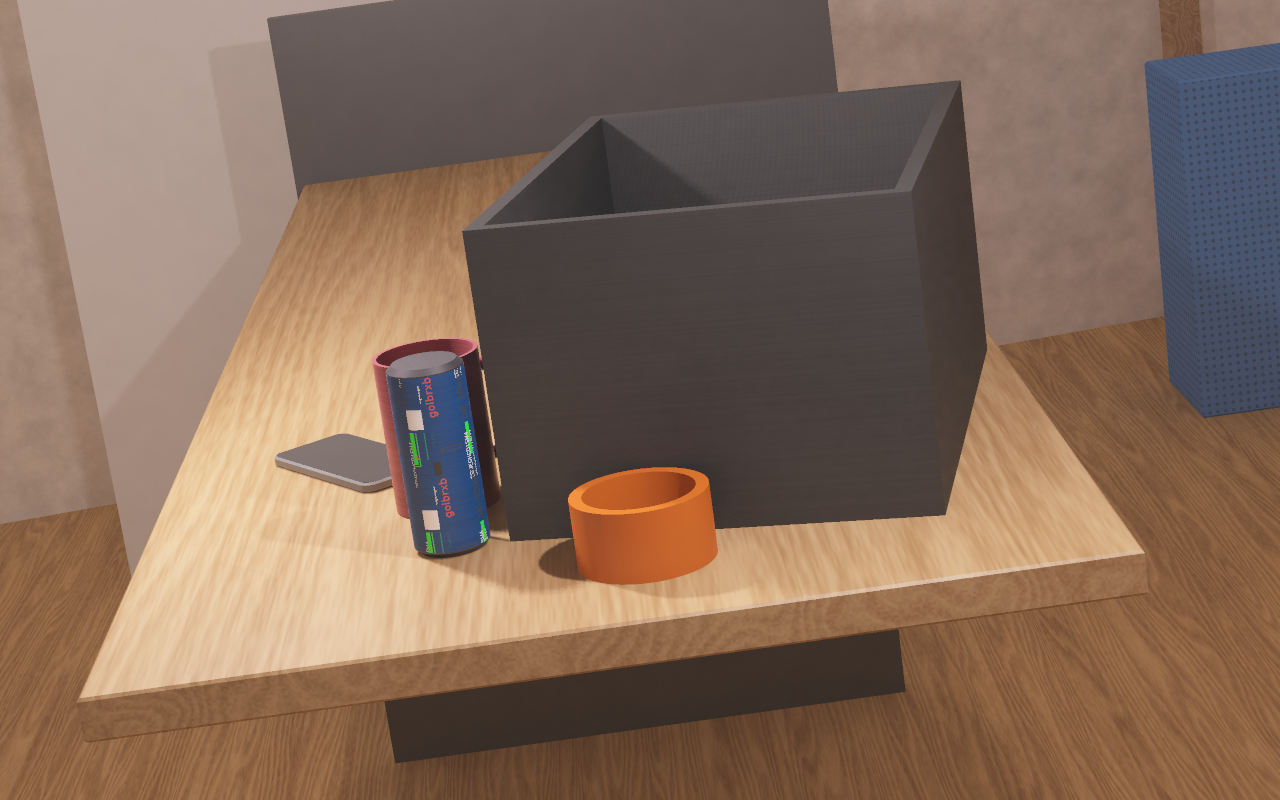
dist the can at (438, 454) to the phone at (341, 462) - 0.27 m
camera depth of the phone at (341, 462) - 1.98 m
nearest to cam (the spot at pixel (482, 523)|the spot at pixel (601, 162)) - the spot at pixel (482, 523)
